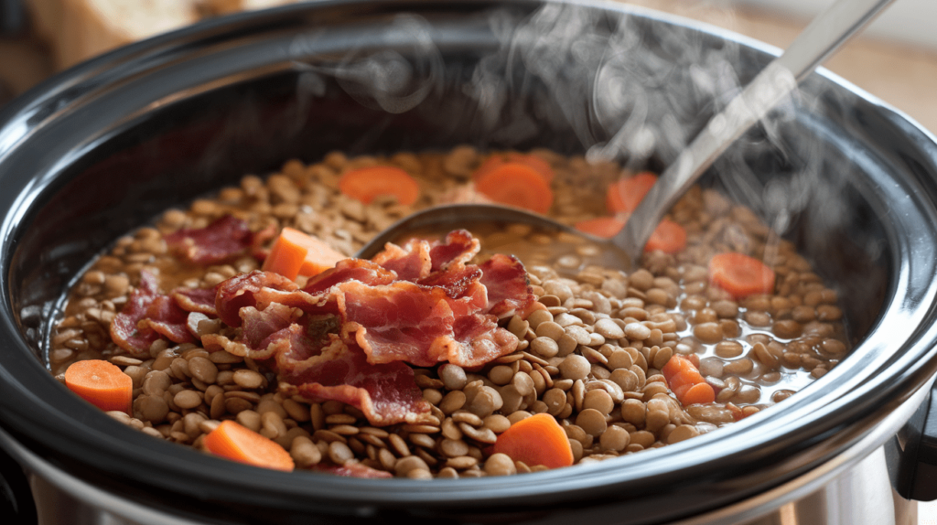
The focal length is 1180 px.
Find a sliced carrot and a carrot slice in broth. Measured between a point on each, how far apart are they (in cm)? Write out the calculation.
Sliced carrot: at (246, 446), depth ≈ 29.9 cm
Carrot slice in broth: at (380, 185), depth ≈ 45.7 cm
Offset across the image ≈ 8.0 cm
Depth offset = 45.7 - 29.9 = 15.8 cm
Straight-line distance = √(offset across the image² + depth offset²) = √(8.0² + 15.8²) = 17.7 cm
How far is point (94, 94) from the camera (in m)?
0.394
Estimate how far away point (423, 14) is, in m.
0.464
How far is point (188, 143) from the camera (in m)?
0.427
